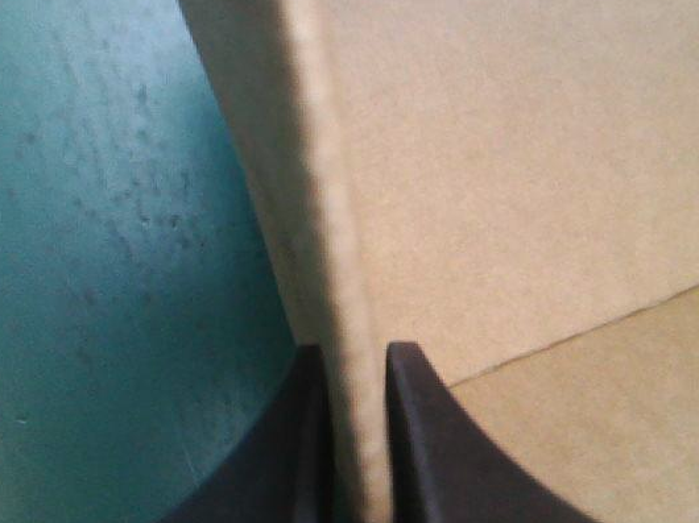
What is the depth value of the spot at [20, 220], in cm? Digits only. 21.7
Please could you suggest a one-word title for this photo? Closeup
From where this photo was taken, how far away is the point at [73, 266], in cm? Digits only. 22.1
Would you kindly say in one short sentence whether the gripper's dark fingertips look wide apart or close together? The dark fingertips look close together.
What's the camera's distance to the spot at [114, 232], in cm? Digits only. 22.4
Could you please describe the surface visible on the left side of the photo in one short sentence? It is a teal, slightly shiny surface with small specks or marks on it.
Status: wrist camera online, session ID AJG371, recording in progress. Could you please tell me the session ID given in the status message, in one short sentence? The session ID is AJG371.
